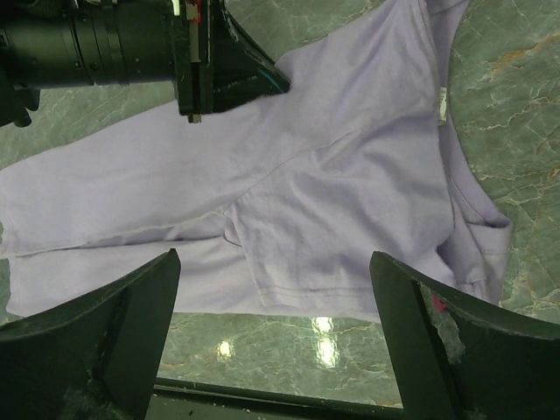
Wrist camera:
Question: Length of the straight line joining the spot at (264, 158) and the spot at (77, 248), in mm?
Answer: Straight line: 304 mm.

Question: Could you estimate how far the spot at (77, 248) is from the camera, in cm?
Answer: About 45.8 cm from the camera.

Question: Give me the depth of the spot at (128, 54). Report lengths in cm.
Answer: It's 22.1 cm away.

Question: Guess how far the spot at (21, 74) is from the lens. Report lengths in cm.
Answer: Looks like 21.2 cm.

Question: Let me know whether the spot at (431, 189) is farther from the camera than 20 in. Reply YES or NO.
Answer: NO

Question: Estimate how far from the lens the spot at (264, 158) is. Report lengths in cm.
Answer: That's 33.1 cm.

